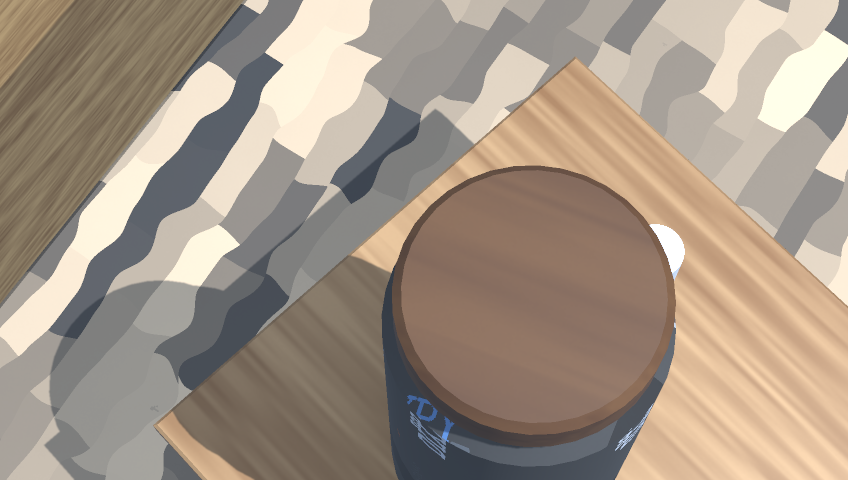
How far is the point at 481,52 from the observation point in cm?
64.1

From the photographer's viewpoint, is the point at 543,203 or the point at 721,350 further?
the point at 721,350

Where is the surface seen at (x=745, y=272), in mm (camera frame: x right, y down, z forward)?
(97, 10, 492)

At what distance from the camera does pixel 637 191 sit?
0.501 meters

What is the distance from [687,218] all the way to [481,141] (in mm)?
68

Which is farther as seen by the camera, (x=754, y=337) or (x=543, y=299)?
(x=754, y=337)

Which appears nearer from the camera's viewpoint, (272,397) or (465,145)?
(272,397)

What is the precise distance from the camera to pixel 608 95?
0.513 meters

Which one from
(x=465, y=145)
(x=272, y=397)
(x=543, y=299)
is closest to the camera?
(x=543, y=299)

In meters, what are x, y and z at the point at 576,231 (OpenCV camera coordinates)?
(0.033, -0.002, 0.348)

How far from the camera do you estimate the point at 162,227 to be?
2.018ft

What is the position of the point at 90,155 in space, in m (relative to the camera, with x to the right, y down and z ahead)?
(-0.307, -0.078, 1.494)

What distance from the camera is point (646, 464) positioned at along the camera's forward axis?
471 millimetres

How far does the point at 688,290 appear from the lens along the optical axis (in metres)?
0.490

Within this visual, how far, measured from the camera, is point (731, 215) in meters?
0.498

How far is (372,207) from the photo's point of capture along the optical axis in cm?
61.8

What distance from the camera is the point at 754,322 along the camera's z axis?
0.486 m

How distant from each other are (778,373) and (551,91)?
0.113 meters

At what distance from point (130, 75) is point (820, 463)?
114.3cm

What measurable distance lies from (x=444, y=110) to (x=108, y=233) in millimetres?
137

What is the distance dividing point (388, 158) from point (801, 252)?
16.0 cm

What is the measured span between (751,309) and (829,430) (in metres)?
0.042

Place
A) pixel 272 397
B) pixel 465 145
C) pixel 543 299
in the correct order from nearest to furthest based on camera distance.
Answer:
pixel 543 299 < pixel 272 397 < pixel 465 145
